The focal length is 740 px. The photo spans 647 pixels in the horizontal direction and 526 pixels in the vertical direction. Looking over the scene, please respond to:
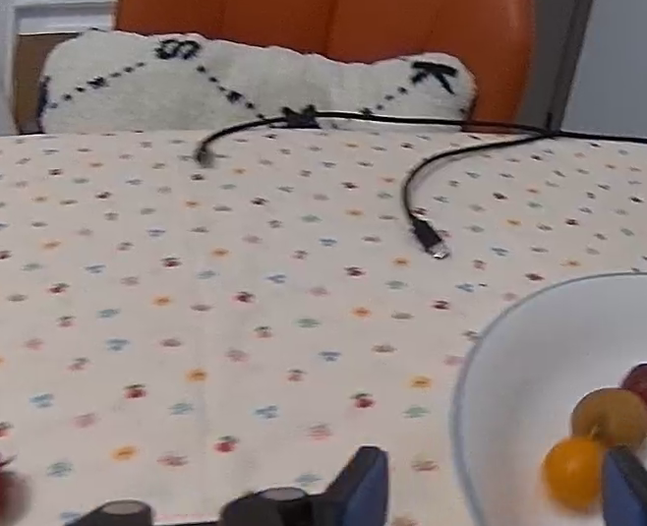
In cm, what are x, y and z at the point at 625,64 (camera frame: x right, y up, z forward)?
(64.6, 44.6, 146.9)

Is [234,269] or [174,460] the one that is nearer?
[174,460]

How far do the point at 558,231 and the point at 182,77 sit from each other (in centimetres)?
46.2

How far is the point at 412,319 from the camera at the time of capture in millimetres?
315

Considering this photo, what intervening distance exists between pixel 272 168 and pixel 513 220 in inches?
5.57

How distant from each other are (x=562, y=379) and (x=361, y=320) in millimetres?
92

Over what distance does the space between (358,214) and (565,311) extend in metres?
0.15

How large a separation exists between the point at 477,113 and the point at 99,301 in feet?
1.67

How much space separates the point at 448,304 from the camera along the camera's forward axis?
324 millimetres

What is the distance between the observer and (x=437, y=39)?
75.1 centimetres

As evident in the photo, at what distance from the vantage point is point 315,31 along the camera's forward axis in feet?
2.69

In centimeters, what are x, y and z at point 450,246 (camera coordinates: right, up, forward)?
(6.4, 0.9, 36.7)

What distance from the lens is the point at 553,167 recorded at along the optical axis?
17.98 inches

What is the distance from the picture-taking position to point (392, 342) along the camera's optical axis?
0.987ft

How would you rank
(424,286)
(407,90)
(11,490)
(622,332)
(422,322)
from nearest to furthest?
(11,490), (622,332), (422,322), (424,286), (407,90)

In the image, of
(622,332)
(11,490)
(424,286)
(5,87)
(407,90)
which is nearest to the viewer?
(11,490)

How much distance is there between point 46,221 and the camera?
36.4cm

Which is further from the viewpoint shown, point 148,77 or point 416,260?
point 148,77

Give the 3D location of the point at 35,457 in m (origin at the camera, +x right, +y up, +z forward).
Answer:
(-0.104, -0.065, 0.239)

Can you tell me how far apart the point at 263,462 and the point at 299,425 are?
2.2 cm

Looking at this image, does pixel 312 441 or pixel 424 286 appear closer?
pixel 312 441

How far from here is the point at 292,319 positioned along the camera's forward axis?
1.017ft

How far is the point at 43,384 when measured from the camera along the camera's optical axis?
0.879ft
